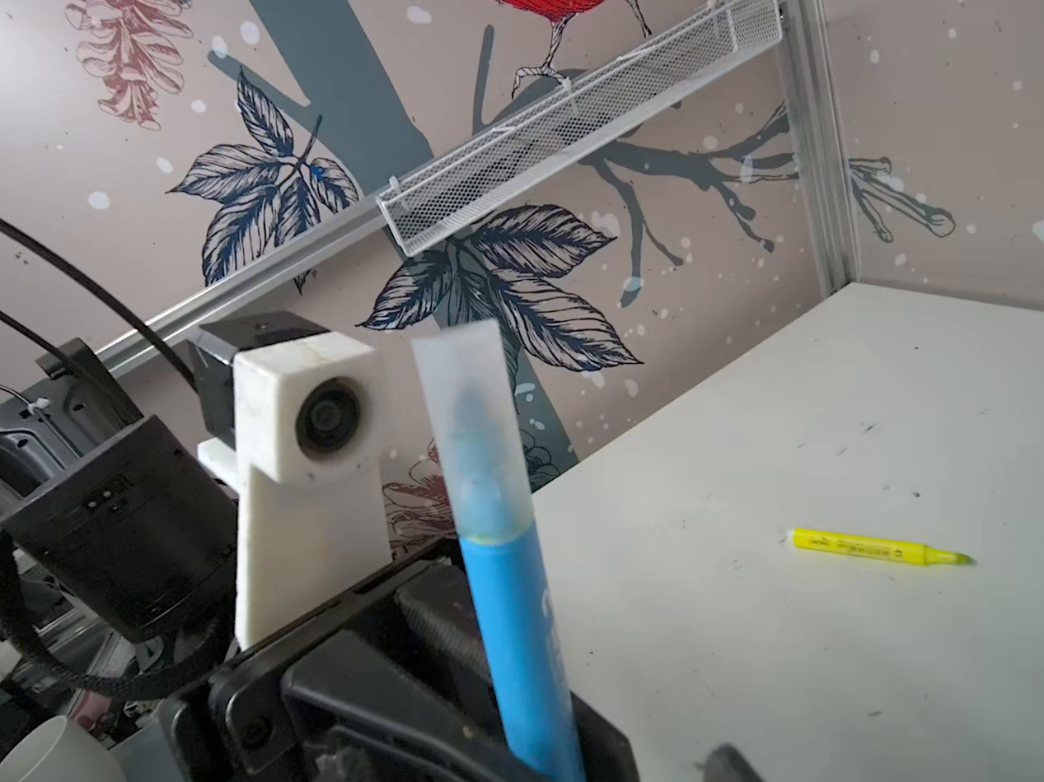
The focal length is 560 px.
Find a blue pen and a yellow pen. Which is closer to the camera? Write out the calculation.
Blue pen: pixel (460, 359), depth ≈ 8.8 cm
Yellow pen: pixel (822, 541), depth ≈ 45.6 cm
Compare the depths: 8.8 < 45.6
Closer to the camera: blue pen
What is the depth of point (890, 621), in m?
0.394
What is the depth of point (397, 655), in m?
0.159
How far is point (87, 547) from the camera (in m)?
0.179
